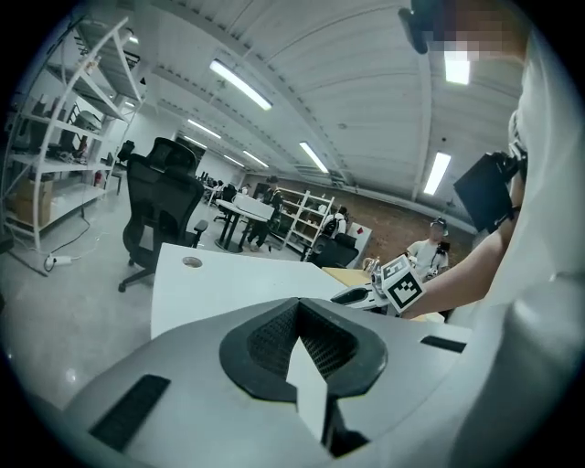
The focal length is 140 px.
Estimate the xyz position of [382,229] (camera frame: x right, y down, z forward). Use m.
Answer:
(2.414, -0.062, 3.483)

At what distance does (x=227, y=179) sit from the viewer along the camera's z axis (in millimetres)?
5509

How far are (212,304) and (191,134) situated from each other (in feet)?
24.227

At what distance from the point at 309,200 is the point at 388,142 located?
9.774ft

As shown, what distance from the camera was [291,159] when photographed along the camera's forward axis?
4461 millimetres

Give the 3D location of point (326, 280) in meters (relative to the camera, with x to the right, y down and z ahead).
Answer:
(0.167, 0.259, 0.711)

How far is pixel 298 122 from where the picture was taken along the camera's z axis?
7.989 feet

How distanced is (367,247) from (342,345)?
13.356ft

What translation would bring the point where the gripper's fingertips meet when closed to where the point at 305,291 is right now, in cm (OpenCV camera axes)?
(2.9, 16.8, 38.2)

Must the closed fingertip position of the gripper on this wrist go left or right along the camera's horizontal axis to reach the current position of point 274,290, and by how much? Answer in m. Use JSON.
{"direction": "left", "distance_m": 0.074}

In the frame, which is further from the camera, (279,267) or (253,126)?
(253,126)

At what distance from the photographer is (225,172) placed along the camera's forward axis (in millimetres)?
5397

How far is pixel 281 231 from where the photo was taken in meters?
3.965

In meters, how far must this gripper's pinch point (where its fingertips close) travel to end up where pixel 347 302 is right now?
0.248

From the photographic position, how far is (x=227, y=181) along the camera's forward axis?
218.36 inches

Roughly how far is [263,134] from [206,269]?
4426mm

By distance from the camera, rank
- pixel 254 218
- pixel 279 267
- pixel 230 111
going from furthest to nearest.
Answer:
pixel 230 111, pixel 254 218, pixel 279 267

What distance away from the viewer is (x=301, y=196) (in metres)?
4.752

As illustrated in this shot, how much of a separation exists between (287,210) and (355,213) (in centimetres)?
231.4

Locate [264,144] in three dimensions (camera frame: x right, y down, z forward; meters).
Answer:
(-1.046, -2.935, 4.130)

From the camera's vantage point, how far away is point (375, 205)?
3727mm

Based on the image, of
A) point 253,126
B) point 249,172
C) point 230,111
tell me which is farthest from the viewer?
point 249,172

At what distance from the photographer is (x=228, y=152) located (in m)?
4.991

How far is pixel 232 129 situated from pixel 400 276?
17.714 feet

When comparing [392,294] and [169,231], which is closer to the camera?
[392,294]

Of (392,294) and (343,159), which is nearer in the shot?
(392,294)

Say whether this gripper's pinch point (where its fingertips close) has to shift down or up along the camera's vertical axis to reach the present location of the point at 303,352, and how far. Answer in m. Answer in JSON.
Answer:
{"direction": "down", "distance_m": 0.185}
